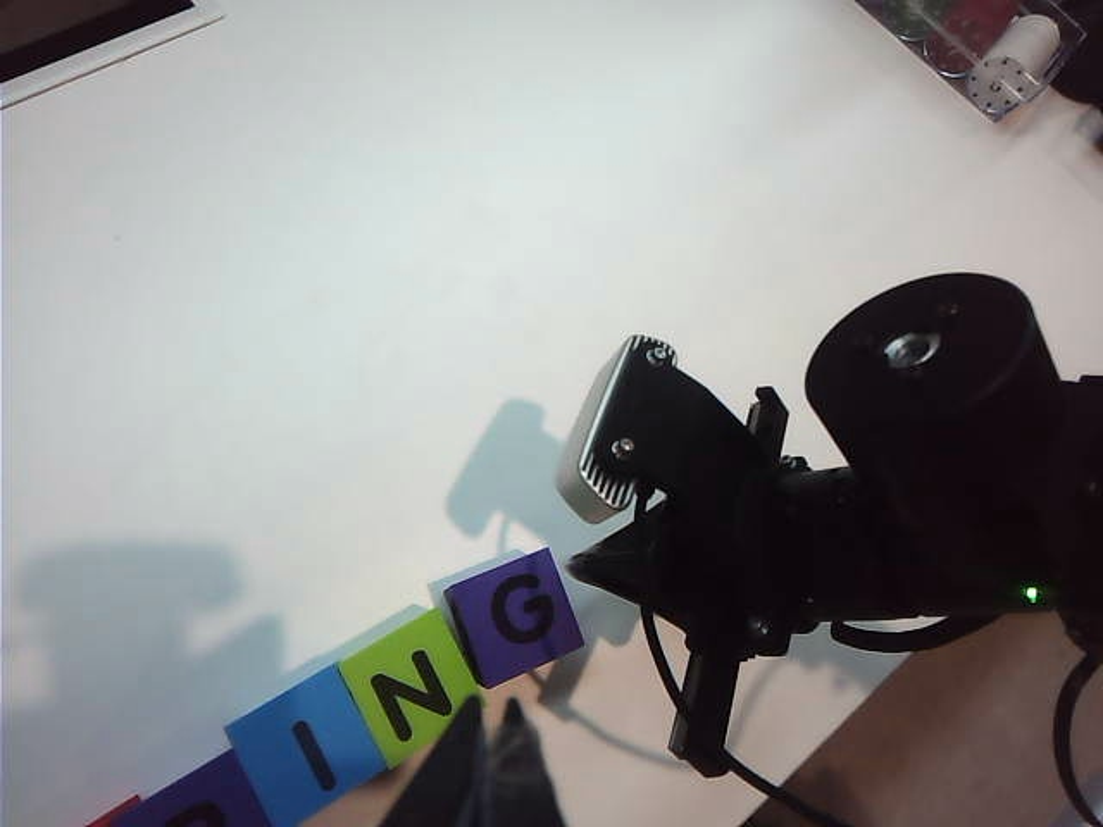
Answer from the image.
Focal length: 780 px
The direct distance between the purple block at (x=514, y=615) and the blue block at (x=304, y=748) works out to 10.5 centimetres.
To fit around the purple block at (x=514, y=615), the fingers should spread 5.3 centimetres.
